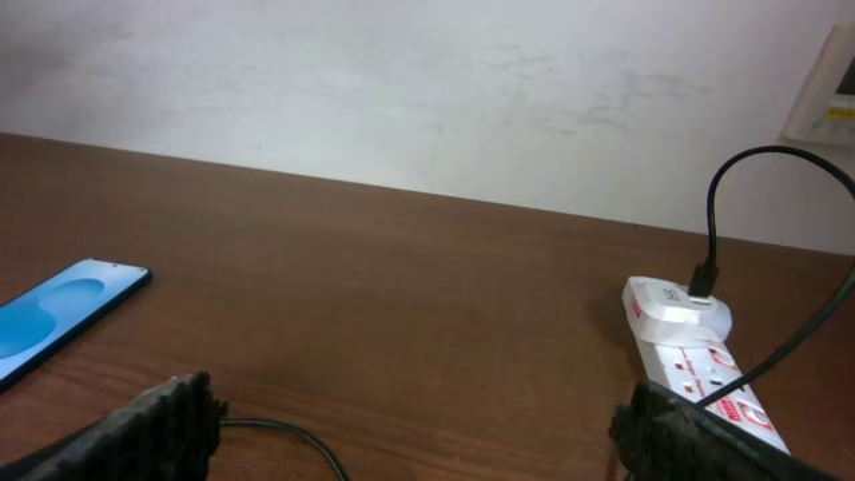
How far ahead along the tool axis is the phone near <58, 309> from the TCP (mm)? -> 220
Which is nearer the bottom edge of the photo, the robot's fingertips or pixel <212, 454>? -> pixel <212, 454>
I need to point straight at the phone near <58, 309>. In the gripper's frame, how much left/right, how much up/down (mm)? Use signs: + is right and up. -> [-299, -126]
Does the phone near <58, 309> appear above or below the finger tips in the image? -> above
